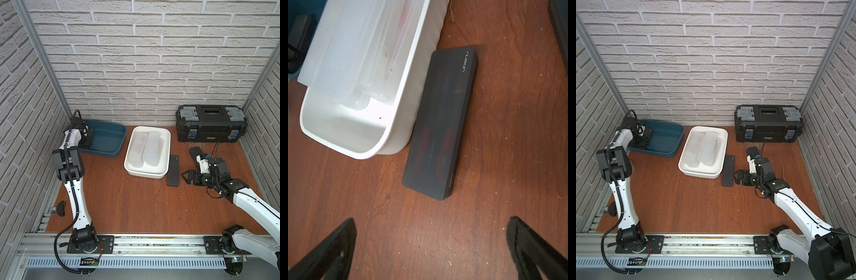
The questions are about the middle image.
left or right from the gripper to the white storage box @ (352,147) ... Left.
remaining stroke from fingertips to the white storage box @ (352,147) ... 13.6 cm.
